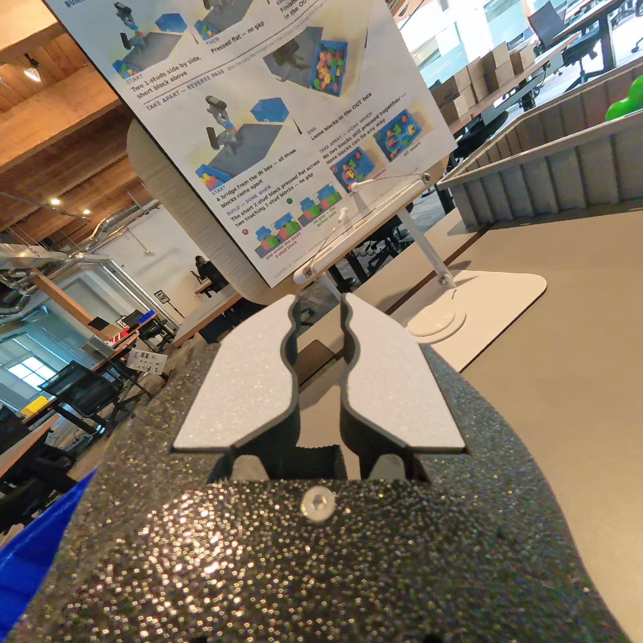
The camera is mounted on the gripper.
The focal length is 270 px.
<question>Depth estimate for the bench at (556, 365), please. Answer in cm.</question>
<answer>22.9 cm</answer>
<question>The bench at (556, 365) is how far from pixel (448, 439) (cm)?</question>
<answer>23.7 cm</answer>
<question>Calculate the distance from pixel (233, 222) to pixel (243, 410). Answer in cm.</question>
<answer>26.3 cm</answer>
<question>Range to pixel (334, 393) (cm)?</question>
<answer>36.7 cm</answer>
